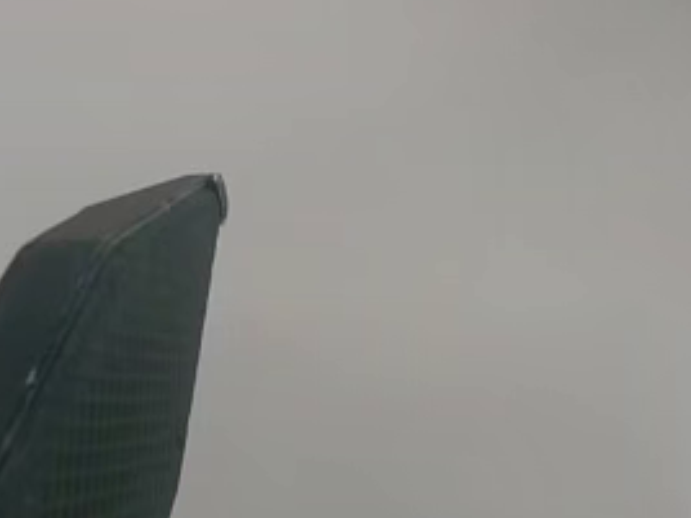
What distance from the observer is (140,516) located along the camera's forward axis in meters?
0.08

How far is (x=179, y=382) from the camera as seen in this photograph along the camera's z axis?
91 mm

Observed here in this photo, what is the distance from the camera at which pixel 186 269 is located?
3.59 inches

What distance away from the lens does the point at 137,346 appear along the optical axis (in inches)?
3.12

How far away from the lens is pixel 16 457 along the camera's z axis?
6.3cm

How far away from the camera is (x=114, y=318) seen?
7.5cm
